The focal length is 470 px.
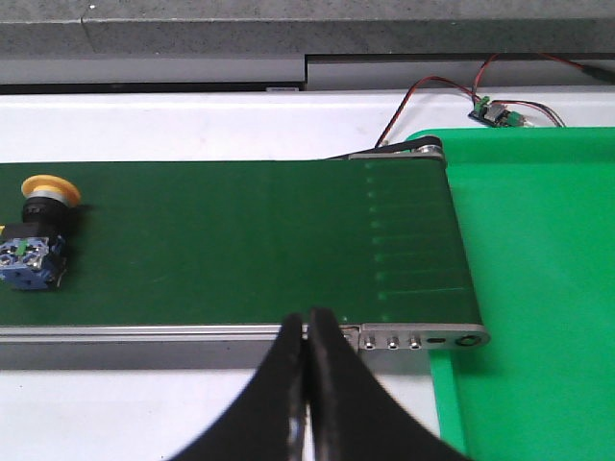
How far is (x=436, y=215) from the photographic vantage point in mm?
348

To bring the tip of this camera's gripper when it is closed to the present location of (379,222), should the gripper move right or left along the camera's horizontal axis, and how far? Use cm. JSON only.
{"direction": "right", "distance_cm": 5.2}

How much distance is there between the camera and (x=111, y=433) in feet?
1.060

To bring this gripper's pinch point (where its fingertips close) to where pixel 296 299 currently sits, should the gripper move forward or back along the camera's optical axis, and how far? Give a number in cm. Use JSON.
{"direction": "forward", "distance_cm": 19.3}

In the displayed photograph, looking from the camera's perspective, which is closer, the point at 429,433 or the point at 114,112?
the point at 429,433

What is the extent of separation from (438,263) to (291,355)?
0.823ft

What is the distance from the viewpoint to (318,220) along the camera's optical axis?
13.78 inches

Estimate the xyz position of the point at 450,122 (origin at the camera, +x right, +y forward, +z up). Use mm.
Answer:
(158, 515, 105)

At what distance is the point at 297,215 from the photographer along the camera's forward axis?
13.90 inches

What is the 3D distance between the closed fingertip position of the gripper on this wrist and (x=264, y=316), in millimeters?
190

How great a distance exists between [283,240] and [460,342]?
0.135 metres

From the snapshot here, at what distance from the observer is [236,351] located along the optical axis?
0.332m

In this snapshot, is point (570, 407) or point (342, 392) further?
point (570, 407)

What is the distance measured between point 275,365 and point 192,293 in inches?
9.40

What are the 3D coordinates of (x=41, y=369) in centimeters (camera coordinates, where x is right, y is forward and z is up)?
(-19.4, 35.3, -11.1)

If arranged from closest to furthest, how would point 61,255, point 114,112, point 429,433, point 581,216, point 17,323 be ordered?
point 429,433 → point 17,323 → point 61,255 → point 581,216 → point 114,112

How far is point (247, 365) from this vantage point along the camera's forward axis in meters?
0.347

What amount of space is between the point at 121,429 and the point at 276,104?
363mm

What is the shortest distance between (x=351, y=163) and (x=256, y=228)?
0.097 m

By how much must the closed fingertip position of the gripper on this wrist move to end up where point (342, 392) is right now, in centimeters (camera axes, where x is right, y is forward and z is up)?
(0.3, -3.9, 0.4)

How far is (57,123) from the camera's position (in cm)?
52.8

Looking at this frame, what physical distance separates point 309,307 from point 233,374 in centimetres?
9.1

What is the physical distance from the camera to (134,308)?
308 millimetres

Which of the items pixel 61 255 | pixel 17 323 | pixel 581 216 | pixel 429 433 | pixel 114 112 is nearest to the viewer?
pixel 429 433

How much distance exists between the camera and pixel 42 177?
341mm

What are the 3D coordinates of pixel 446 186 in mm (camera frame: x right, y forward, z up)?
(110, 368, 25)
